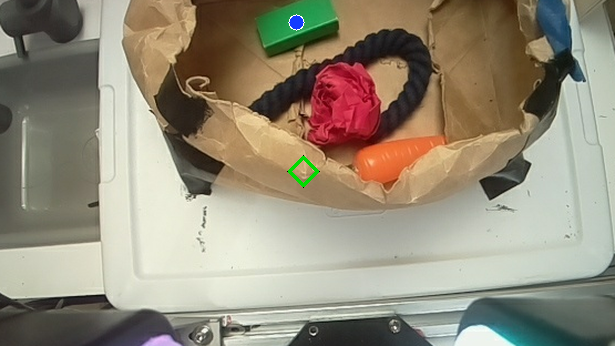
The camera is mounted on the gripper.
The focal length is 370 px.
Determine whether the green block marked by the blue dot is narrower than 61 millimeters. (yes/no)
Yes.
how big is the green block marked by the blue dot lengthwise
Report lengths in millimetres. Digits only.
62
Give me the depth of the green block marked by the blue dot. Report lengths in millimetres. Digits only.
279
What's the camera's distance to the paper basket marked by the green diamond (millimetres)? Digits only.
157
